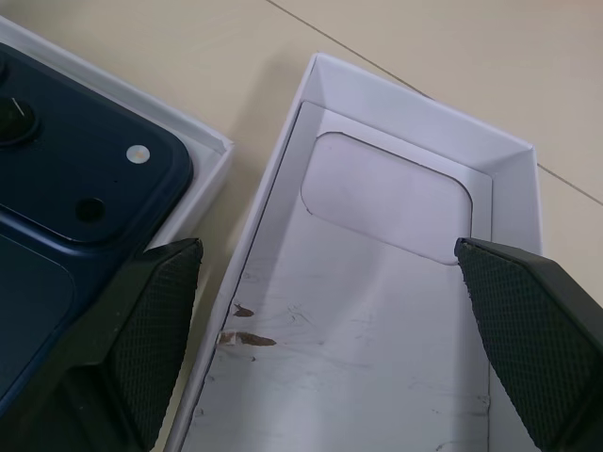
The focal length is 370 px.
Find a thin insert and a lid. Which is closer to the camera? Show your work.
Thin insert: pixel (392, 194), depth ≈ 15.3 cm
Lid: pixel (376, 282), depth ≈ 13.1 cm
Compare the depths: 13.1 < 15.3
Answer: lid
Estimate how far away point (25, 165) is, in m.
0.095
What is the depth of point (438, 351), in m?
0.125
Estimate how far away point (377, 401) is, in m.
0.112
